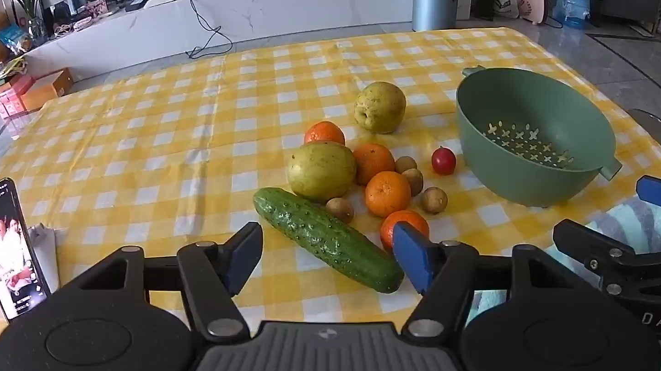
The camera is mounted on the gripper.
Distance between the tomato at x=443, y=158 and the cucumber at x=336, y=243 please
Round it. Tell me briefly.

Just about 0.16m.

I'd like to know the width of the cucumber at x=336, y=243. Round it. Tell me briefly.

0.04m

Looking at this photo, what's the depth of the tomato at x=443, y=158? Round it. Tell me briefly.

0.36m or so.

